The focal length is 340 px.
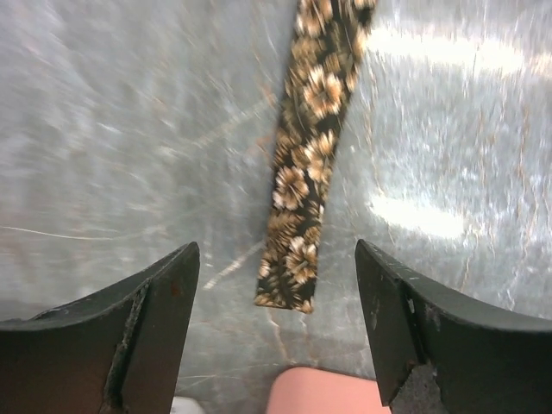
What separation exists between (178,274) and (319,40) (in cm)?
15.0

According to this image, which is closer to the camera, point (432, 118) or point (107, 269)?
point (432, 118)

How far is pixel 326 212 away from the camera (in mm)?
224

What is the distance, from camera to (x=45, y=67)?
0.216 meters

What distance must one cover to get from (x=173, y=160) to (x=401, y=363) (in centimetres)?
18.3

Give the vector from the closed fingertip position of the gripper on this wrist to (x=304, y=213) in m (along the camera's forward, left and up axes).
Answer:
(0.063, -0.017, 0.015)

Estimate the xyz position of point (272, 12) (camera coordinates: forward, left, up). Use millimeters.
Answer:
(196, 5, 114)

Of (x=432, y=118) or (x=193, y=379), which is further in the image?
(x=193, y=379)

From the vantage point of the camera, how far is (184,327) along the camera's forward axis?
0.127 meters

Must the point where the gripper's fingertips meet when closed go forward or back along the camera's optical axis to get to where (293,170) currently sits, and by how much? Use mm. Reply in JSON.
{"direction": "forward", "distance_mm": 59}

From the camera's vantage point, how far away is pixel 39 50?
214 millimetres

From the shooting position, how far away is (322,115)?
0.651ft

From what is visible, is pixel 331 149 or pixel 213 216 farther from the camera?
pixel 213 216

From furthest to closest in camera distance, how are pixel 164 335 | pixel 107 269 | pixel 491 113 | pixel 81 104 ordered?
1. pixel 107 269
2. pixel 81 104
3. pixel 491 113
4. pixel 164 335

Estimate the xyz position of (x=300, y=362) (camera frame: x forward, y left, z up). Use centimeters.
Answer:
(25.5, -1.5, -11.7)

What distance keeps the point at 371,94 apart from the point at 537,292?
17.2 cm

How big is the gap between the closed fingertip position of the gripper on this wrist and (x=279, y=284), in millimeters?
80

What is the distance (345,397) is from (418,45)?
0.227 metres

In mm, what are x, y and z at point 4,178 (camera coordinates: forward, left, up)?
(239, 197, 21)

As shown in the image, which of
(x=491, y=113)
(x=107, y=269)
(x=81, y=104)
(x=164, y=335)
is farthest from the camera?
(x=107, y=269)

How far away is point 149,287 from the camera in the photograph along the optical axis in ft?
0.311

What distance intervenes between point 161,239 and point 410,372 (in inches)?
7.63

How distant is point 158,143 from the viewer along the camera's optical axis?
22.3 centimetres

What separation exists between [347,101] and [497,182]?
10.6 cm

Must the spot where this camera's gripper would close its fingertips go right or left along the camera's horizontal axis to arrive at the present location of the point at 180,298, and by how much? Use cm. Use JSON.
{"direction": "left", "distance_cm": 3.4}

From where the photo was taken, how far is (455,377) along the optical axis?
6.6 centimetres

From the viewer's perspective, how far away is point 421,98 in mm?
200
